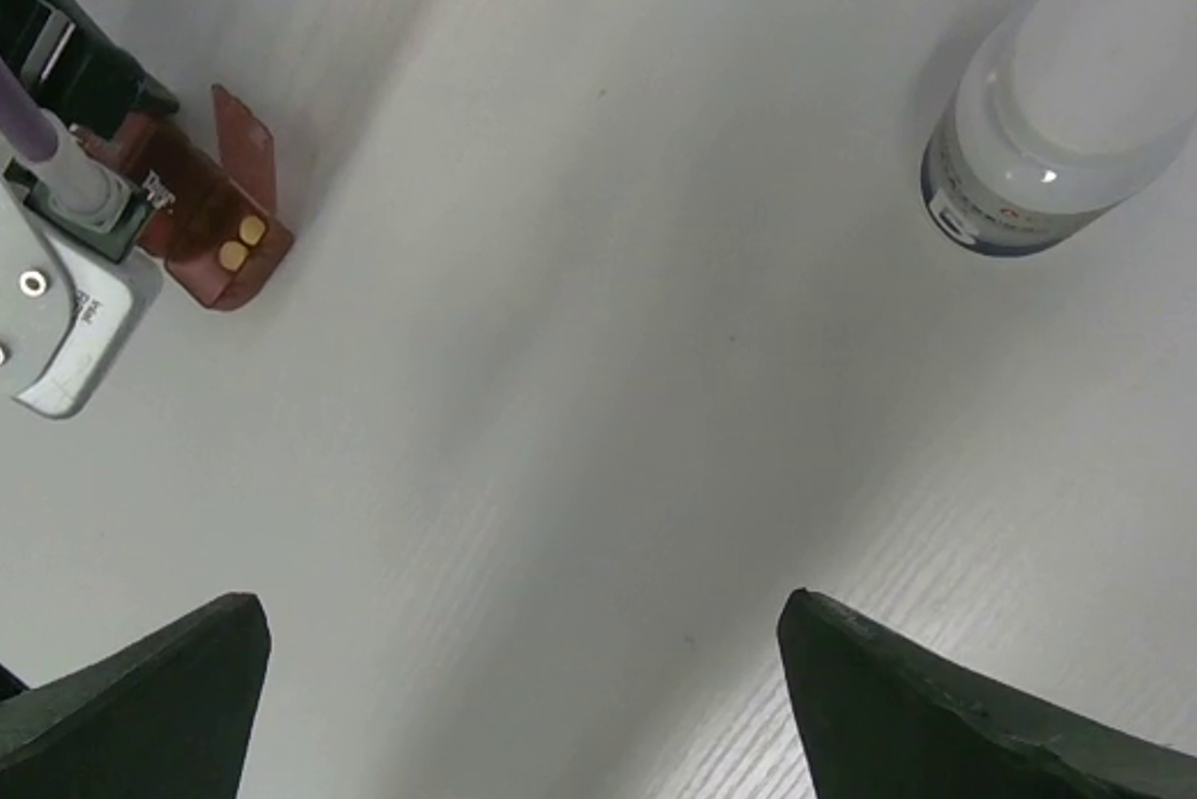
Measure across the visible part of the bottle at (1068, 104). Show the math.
Actual span ≈ 4.7 cm
Opposite edges: (1008, 19), (1132, 194)
Span in the image = sqrt((1132 - 1008)^2 + (194 - 19)^2) = 214 px
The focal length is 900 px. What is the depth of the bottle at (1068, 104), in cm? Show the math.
Distance = focal length * actual span / span in the image = 900 * 4.7 / 214 = 19.8 cm
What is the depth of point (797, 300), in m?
0.281
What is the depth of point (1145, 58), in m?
0.179
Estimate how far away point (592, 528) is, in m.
0.306
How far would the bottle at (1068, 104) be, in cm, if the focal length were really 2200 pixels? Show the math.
Distance = focal length * actual span / span in the image = 2200 * 4.7 / 214 = 48.3 cm
